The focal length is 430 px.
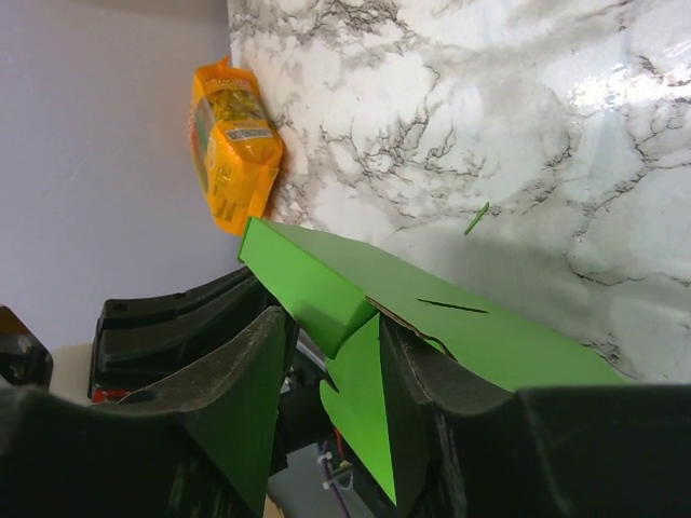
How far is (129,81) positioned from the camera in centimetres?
53.9

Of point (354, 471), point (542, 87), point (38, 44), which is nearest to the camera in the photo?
point (542, 87)

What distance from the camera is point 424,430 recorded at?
0.198 ft

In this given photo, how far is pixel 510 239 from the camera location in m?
0.24

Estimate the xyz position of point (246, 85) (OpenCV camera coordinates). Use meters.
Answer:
(-0.120, -0.207, 0.498)

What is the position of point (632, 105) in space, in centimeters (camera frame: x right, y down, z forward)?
(12.1, -6.6, 17.8)

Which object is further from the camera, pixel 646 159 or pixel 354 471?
pixel 354 471

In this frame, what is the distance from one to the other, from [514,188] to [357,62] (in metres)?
0.18

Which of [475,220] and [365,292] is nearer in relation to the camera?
[365,292]

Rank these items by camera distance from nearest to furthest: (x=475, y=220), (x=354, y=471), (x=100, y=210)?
(x=475, y=220), (x=354, y=471), (x=100, y=210)

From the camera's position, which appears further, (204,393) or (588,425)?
(204,393)

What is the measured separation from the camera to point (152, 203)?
0.59 m

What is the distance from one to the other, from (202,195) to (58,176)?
17.8 centimetres

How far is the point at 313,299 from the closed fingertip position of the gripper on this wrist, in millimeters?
10

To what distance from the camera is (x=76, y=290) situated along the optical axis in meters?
0.57

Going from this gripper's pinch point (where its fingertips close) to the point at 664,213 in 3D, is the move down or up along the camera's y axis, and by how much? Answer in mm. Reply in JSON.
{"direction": "up", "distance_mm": 40}

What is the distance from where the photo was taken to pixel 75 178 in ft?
1.76

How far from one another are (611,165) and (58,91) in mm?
586

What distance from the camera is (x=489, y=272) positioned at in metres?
0.26

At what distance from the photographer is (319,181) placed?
1.390 feet

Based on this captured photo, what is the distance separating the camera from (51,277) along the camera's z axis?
1.805 ft

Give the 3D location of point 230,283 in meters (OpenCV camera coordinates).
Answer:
(-0.068, 0.013, 0.245)

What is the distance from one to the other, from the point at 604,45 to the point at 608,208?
0.234 ft

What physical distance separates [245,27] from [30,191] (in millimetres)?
332

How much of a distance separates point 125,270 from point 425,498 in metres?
0.62

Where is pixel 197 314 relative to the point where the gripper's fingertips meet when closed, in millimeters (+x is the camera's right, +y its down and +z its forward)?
(-76, 9, 82)

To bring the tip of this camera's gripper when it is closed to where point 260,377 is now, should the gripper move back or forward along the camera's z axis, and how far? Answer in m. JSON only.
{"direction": "back", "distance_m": 0.045}
